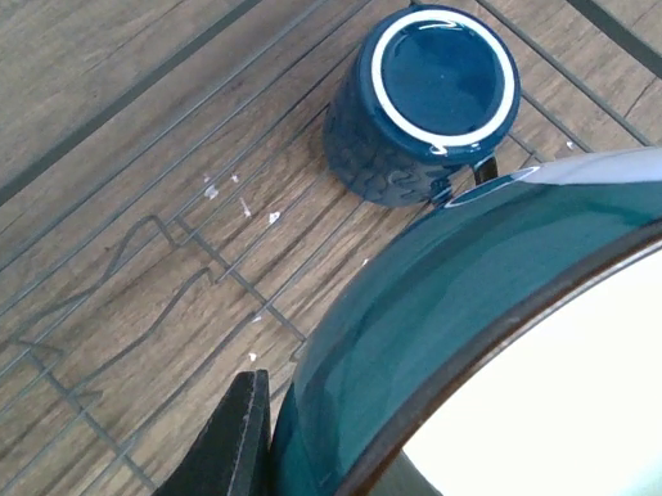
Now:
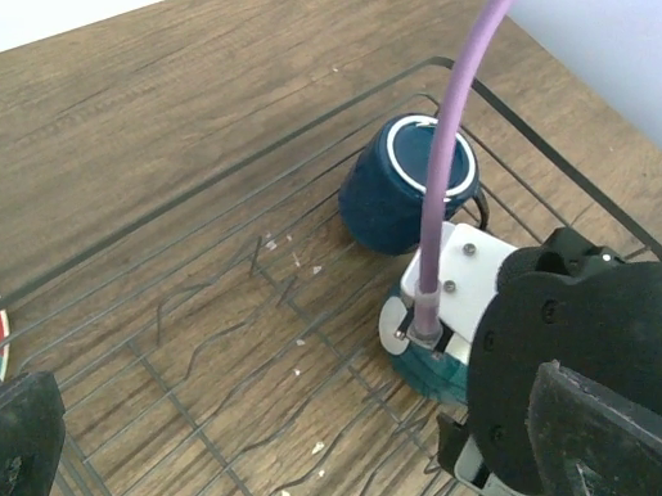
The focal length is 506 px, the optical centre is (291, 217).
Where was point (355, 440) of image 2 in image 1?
hidden
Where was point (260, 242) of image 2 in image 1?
[196, 190]
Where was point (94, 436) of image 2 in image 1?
[9, 464]
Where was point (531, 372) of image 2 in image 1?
moved
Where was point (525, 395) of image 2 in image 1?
moved
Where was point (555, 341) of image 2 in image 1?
moved
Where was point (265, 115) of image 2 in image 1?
[194, 5]
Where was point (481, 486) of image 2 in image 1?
out of view
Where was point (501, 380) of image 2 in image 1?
moved
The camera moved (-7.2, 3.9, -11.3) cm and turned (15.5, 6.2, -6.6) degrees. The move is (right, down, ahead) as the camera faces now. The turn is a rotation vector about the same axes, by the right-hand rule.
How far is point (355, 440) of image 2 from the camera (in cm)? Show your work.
Same point in image 1: hidden, so can't triangulate
Estimated depth: about 36.1 cm
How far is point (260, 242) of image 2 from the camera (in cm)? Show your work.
Same point in image 1: (196, 190)
Lens distortion: small
Without the rotation = (196, 190) rotated by (-15.5, -6.2, 6.6) degrees = (131, 315)
Shift in x = 131 - 260 = -129 px
Pixels from centre = 131 - 291 = -160 px
Depth = (focal length * move right - pixels from centre * move ahead) / shift = (506 * (-7.2) - (-160) * (-11.3)) / (-129) = (-3643.2 - 1808) / (-129) = -5451.2 / (-129) = 42.3 cm
